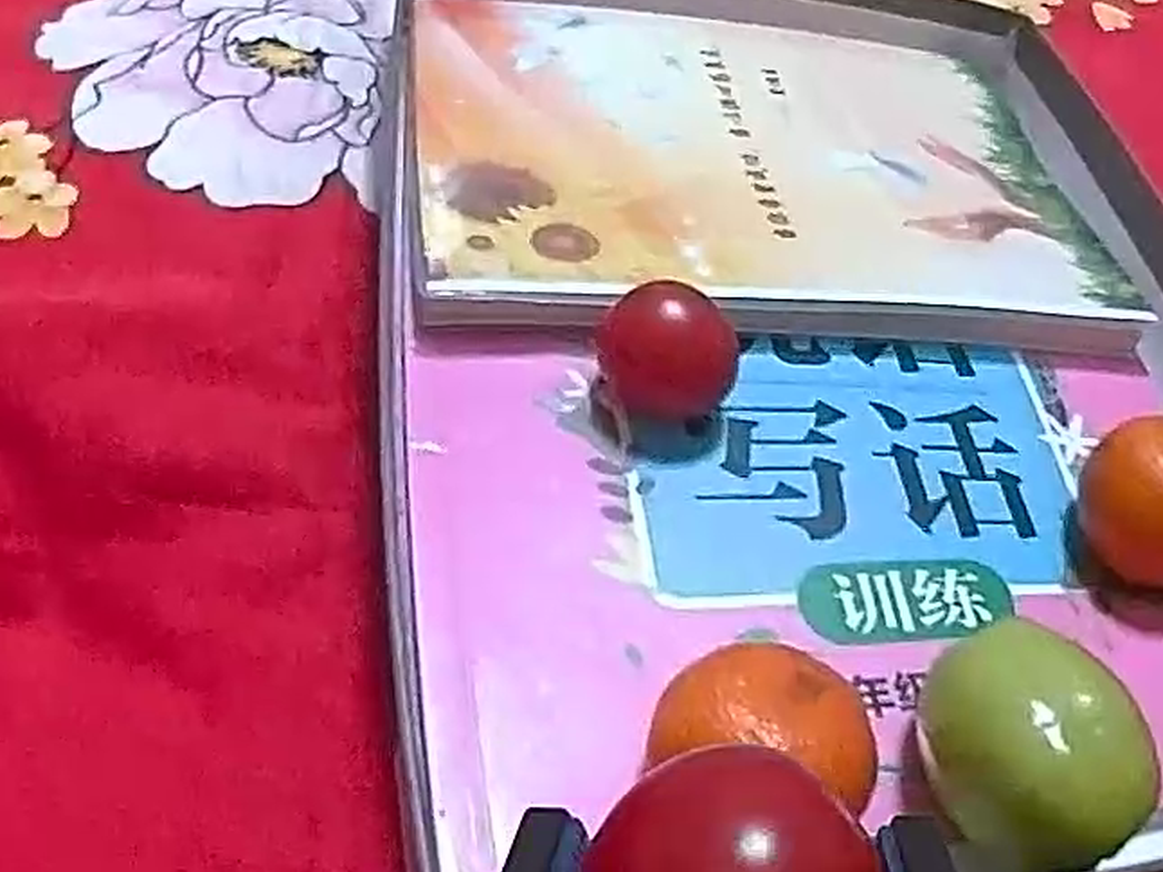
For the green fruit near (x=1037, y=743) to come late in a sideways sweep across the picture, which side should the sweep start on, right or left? left
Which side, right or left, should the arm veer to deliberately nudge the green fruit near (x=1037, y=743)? right
